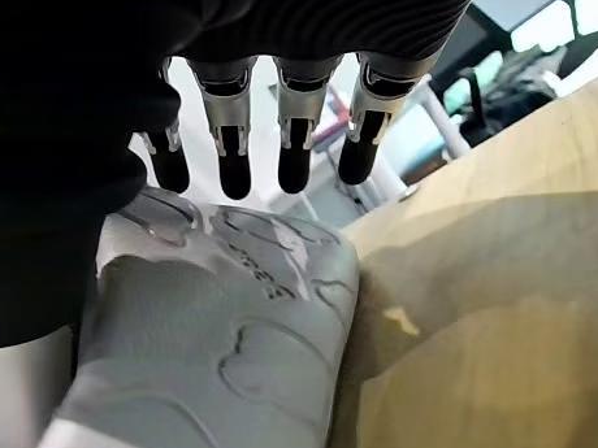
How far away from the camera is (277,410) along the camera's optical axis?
0.07 meters

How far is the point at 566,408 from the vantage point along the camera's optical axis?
6.4 centimetres

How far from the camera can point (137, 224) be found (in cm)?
11.9

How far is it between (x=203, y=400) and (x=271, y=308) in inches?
1.41

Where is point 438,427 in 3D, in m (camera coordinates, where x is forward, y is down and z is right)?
(0.075, 0.038, 0.026)

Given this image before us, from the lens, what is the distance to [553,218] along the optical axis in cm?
11.5

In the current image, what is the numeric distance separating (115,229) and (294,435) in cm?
7.2

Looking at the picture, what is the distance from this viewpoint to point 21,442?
63 mm

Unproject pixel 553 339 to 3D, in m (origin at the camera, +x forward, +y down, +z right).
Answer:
(0.077, 0.021, 0.046)

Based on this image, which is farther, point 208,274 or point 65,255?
point 208,274

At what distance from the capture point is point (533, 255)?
10.5 cm

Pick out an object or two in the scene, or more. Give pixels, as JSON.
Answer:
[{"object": "shelf board", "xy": [524, 357]}]

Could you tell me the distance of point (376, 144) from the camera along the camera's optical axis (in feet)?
0.45

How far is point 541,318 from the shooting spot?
84 millimetres

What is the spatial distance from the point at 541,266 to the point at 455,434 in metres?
0.05

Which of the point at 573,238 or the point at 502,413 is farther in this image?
the point at 573,238
